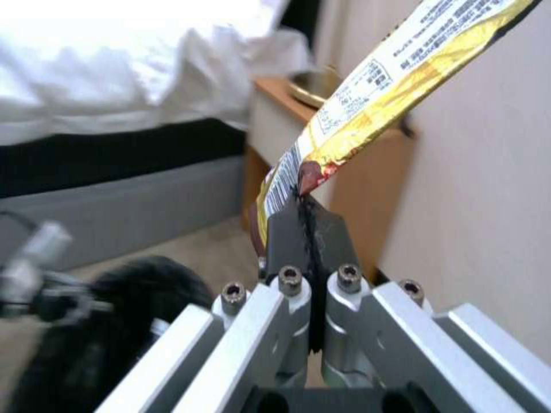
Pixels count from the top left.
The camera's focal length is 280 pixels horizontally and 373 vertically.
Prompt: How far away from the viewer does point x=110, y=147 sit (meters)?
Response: It's 0.770 m away.

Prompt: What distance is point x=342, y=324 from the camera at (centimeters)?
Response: About 9.2 cm.

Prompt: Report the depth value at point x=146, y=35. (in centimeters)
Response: Somewhere near 64.5 cm.

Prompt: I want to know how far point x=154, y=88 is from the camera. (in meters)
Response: Depth: 0.675 m.

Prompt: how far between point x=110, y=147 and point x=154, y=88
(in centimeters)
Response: Close to 21.2 cm.

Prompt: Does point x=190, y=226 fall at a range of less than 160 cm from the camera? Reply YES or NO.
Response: YES

